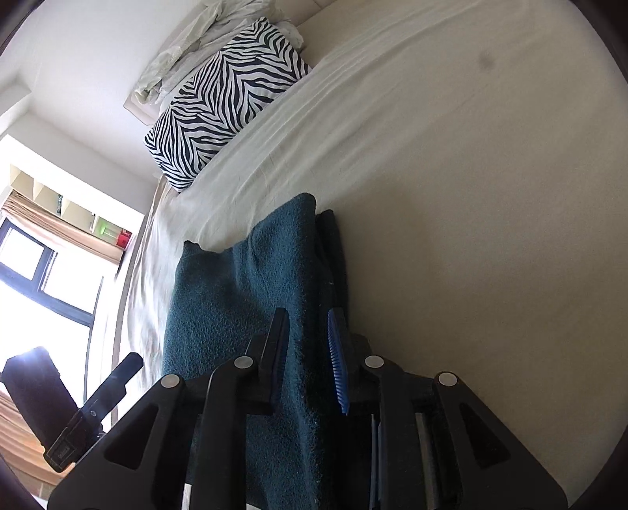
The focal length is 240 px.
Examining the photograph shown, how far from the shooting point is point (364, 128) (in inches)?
8.81

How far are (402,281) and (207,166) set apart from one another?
2.144 ft

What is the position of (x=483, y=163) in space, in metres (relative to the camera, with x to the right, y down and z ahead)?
(0.118, -0.063, 0.130)

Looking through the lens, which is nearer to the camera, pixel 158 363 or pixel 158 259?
pixel 158 363

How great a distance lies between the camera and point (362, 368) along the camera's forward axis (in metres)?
0.075

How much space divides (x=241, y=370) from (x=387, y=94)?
0.285 meters

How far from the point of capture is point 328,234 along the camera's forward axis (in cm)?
19.2

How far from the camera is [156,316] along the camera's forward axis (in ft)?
1.408

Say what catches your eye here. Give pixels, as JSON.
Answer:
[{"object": "bright window", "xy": [38, 283]}]

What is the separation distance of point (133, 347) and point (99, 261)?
2.342 metres

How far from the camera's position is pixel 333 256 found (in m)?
0.182

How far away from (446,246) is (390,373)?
9.4 cm

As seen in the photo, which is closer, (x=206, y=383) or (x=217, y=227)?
(x=206, y=383)

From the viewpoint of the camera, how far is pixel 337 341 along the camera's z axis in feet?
0.297

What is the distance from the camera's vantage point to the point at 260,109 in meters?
0.536

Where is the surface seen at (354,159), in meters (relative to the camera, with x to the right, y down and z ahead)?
(0.039, -0.091, 0.217)

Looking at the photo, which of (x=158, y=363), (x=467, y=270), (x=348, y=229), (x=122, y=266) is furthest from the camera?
(x=122, y=266)

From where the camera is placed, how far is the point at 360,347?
89mm
